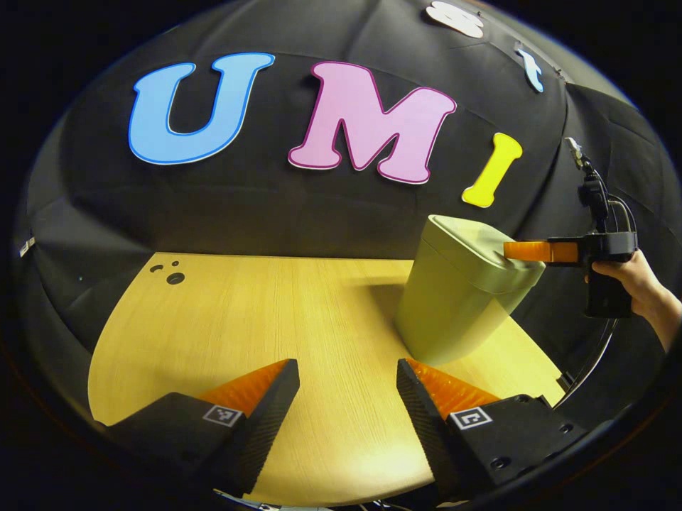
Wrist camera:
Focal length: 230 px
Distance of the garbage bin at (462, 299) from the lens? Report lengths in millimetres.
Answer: 296 millimetres
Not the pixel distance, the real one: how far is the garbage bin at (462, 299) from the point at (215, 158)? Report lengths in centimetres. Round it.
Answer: 54 centimetres
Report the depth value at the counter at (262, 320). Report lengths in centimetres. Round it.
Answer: 43 centimetres
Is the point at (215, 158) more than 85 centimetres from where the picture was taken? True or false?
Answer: false
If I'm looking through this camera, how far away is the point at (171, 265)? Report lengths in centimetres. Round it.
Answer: 51 centimetres
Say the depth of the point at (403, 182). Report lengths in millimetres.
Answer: 506 millimetres
